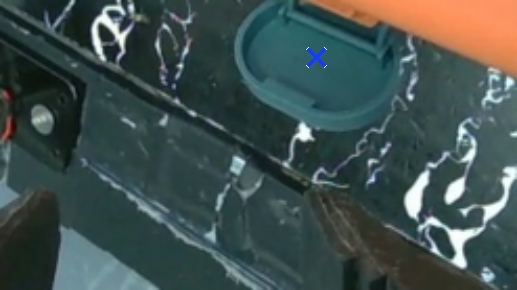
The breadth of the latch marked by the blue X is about 1.2 inches.
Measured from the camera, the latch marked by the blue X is 8.0 inches away.
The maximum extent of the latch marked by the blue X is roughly 1.9 inches.
